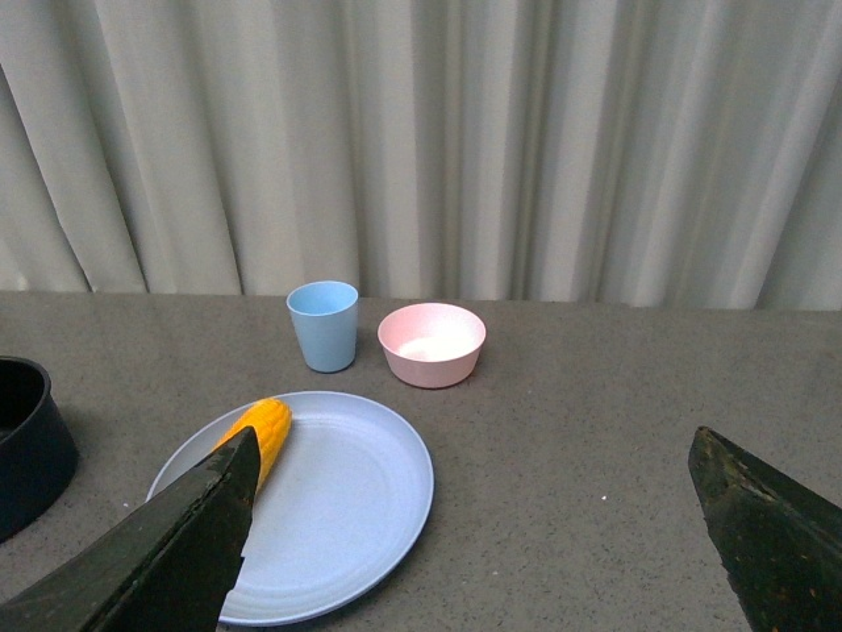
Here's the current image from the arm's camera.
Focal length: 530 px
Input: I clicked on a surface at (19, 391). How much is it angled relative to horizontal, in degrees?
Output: Roughly 84 degrees.
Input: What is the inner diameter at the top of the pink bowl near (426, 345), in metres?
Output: Roughly 0.12 m.
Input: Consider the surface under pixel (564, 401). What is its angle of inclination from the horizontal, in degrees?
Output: Roughly 0 degrees.
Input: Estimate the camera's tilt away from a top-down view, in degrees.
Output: Roughly 61 degrees.
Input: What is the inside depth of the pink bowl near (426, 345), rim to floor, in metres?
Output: Roughly 0.04 m.
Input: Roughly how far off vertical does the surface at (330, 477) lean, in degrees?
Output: Roughly 89 degrees.
